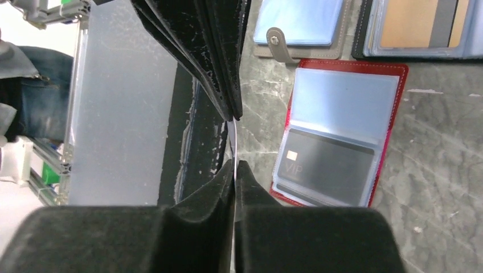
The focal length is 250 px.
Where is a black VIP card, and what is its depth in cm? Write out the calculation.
Location: (326, 163)
Endpoints: (282, 153), (366, 178)
Size in the image = √((366 − 282)² + (178 − 153)²) = 88 px
True size ≈ 8.4 cm
Distance from the camera = focal length × true size ÷ size in the image = 250 × 8.4 ÷ 88 = 23.9 cm
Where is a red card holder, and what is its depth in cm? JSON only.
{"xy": [377, 68], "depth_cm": 22.3}
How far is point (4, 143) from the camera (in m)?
0.796
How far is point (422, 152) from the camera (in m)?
0.207
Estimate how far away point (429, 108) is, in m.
0.205
